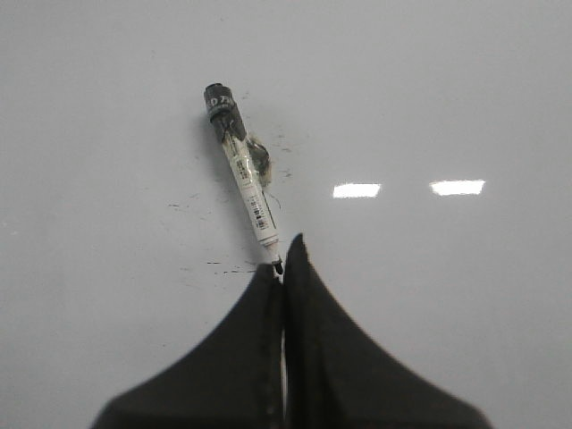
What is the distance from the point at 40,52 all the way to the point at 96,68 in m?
0.046

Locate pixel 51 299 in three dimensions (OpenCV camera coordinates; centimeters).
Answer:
(-17.1, 7.7, 32.2)

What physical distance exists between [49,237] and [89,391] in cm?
11.5

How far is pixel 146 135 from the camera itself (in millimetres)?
328

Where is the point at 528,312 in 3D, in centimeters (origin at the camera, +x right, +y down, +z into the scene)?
(17.0, 8.3, 31.0)

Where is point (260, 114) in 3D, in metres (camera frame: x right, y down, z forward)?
(-0.020, -0.060, 0.327)

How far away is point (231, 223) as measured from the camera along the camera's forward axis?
32.2 cm

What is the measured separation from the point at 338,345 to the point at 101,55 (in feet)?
1.070

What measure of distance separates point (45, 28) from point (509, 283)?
1.287ft

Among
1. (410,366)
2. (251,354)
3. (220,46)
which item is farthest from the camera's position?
(220,46)

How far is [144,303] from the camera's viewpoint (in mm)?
320

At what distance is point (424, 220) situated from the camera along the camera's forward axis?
0.318 meters

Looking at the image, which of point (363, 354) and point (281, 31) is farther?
point (281, 31)

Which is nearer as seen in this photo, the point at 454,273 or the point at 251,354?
the point at 251,354

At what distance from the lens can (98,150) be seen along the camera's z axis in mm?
328

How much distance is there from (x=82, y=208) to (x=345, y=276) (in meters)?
0.199

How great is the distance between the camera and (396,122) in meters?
0.324

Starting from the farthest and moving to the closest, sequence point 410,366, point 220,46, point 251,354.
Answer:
point 220,46
point 410,366
point 251,354

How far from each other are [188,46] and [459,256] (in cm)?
25.3

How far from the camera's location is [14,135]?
13.02 inches

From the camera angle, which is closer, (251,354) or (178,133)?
(251,354)

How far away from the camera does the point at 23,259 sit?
0.324 meters

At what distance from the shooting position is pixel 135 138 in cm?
32.8
